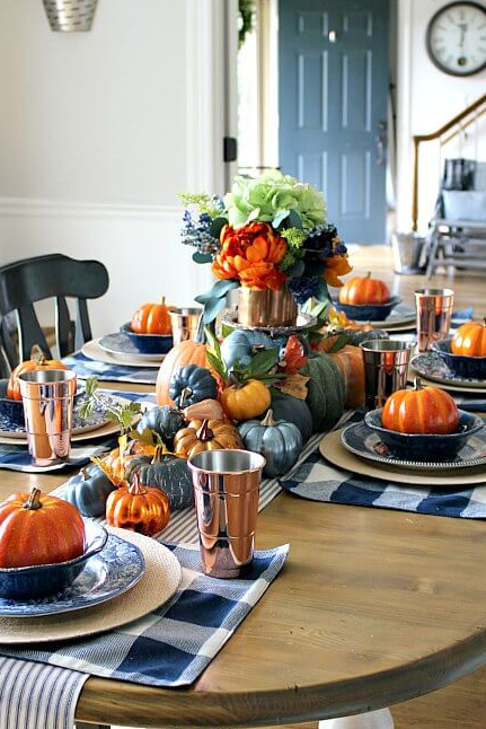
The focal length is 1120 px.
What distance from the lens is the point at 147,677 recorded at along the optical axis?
1.06m

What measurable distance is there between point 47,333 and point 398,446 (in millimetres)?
2763

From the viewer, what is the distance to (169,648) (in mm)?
1110

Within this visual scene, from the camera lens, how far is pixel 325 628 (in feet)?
3.85

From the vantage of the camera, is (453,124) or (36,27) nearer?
(36,27)

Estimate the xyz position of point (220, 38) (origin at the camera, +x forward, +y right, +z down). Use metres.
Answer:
(4.29, -0.09, -1.25)

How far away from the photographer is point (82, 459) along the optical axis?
5.70 feet

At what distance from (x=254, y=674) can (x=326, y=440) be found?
761mm

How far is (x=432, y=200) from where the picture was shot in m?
10.8

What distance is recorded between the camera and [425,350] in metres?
2.40

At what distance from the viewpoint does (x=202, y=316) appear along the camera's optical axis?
205cm

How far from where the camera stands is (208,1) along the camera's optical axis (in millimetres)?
4204

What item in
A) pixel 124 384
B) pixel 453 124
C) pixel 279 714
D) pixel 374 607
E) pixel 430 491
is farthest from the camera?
pixel 453 124

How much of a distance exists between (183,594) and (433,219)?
8012 mm

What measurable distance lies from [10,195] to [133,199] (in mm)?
560

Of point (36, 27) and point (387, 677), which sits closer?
point (387, 677)

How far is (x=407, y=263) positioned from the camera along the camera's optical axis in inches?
355

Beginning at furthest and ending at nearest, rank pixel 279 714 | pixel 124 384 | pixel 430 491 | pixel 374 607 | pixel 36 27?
pixel 36 27
pixel 124 384
pixel 430 491
pixel 374 607
pixel 279 714

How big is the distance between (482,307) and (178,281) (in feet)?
12.1

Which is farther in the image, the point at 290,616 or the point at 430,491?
the point at 430,491

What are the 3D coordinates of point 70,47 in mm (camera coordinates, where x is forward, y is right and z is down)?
(4443, -689, -1263)

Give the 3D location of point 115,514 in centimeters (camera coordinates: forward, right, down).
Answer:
(142, -16, 19)

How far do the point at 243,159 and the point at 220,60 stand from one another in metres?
6.44
